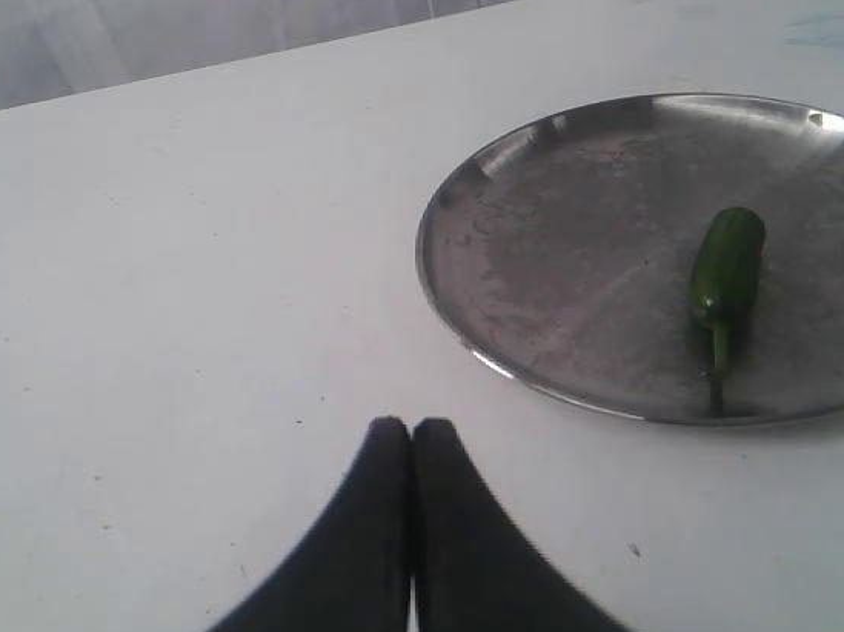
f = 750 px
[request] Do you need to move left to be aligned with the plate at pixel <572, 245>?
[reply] no
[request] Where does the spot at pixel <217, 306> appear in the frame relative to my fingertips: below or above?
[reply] The spot at pixel <217, 306> appears above the fingertips in the frame.
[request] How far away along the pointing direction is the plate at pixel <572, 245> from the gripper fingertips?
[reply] Still 10.5 in.
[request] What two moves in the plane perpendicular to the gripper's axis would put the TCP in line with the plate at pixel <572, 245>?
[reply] Shift 3.4 in right and 2.0 in down.
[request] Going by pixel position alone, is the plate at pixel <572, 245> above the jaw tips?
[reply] Yes.
